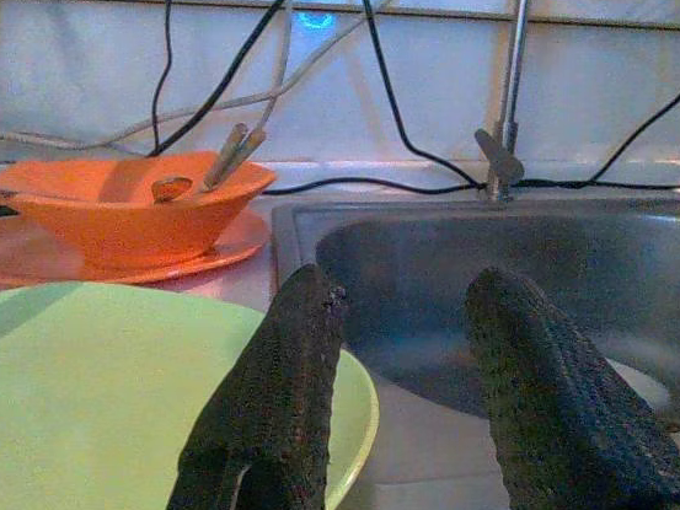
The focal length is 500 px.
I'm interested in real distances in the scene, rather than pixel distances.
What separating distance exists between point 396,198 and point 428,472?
1.359ft

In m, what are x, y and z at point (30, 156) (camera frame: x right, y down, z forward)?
(-0.317, -0.101, 0.523)

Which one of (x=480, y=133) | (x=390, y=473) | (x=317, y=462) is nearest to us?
(x=317, y=462)

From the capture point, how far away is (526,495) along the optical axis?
0.229 feet

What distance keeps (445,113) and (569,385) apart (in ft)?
1.79

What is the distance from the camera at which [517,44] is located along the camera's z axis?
0.51 metres

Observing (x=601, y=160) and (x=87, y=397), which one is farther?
(x=601, y=160)

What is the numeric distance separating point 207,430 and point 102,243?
0.28 meters

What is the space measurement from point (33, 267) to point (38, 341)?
4.18 inches

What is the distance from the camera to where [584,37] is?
566 mm

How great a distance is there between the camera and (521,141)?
0.60 meters

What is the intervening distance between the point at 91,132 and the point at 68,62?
2.73 inches

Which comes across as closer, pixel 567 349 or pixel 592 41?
pixel 567 349

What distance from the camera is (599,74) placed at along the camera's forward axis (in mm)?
583

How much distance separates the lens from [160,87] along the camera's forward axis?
51.8 cm

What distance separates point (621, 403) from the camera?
6.2 centimetres

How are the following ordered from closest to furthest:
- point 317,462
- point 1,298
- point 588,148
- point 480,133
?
point 317,462 < point 1,298 < point 480,133 < point 588,148

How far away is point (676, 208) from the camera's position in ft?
1.81

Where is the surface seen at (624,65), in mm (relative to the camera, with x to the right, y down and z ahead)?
(344, -230, 583)

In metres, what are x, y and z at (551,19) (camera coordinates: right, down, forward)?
(0.235, -0.263, 0.540)

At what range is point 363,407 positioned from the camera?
16.1 cm

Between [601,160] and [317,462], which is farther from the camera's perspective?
[601,160]

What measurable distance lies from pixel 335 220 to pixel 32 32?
0.35 m
